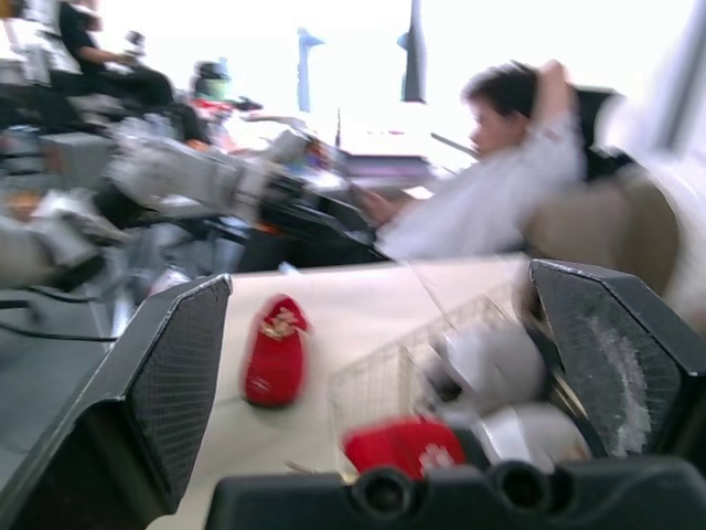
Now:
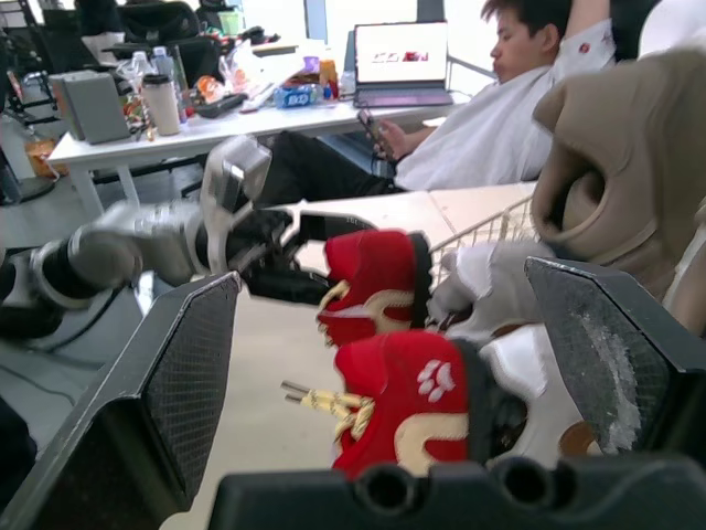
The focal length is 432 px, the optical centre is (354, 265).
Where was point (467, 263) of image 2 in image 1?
[455, 348]
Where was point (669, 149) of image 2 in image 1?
[624, 263]
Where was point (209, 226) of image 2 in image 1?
hidden
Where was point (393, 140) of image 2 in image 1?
[373, 208]
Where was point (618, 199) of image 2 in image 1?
hidden
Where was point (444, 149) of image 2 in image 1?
[422, 219]
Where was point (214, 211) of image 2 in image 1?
hidden
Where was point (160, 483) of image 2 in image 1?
on the gripper
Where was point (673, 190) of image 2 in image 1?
hidden
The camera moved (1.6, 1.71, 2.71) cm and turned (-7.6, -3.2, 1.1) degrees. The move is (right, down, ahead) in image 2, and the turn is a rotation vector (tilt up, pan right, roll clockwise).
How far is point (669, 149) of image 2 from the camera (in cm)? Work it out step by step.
In image 1: (624, 263)
Lens distortion: small
With the camera's turn undone = (624, 263) rotated by (7.6, 3.2, -1.1) degrees = (661, 198)
Shift in y = 198 − 149 = 49 px
Pixels from centre = 198 − 265 = -67 px
Depth = (focal length × move down − pixels from centre × move ahead) ÷ shift = (432 × 1.71 − (-67) × 2.71) ÷ 49 = (738.72 − (-181.57)) ÷ 49 = 920.29 ÷ 49 = 18.8 cm
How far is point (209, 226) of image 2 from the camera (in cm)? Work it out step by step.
In image 1: hidden, so can't triangulate
Estimated depth ≈ 32.1 cm
